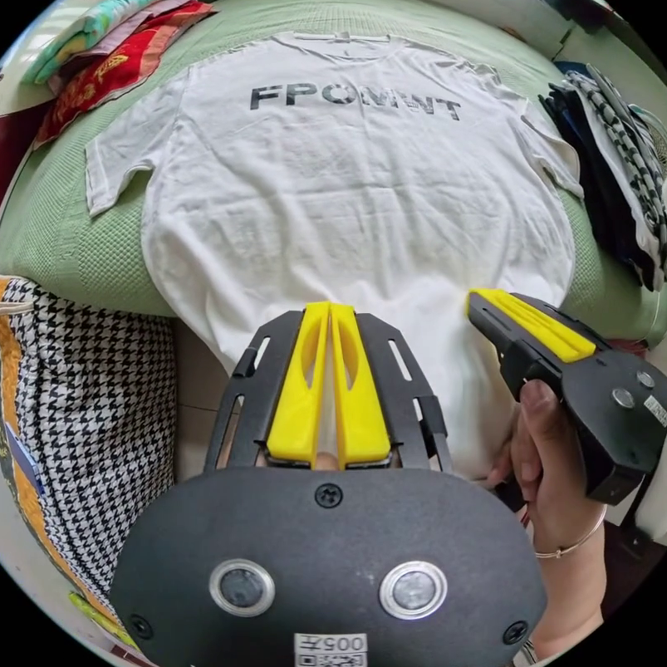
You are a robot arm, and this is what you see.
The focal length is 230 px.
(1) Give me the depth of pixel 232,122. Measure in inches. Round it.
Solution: It's about 8 in away.
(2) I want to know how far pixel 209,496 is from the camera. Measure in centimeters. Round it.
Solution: The camera is 5 cm from pixel 209,496.
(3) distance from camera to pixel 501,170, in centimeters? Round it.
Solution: Around 20 cm.
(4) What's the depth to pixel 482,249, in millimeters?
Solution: That's 204 mm.
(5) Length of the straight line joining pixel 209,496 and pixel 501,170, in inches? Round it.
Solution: Just about 15 in.
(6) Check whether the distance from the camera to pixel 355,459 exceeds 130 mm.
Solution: no
